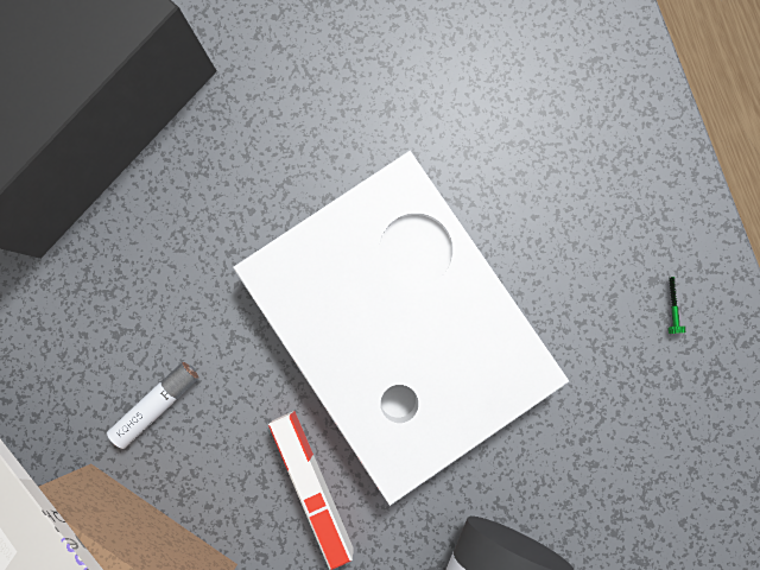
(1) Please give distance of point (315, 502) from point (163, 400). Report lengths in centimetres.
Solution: 8
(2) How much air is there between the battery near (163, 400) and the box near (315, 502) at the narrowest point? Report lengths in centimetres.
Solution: 4
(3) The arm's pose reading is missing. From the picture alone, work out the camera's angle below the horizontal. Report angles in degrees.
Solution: 85
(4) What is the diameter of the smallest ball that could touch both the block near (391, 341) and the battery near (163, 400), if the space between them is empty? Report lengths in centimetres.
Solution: 4
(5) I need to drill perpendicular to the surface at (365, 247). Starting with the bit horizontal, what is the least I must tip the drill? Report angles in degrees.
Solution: 90
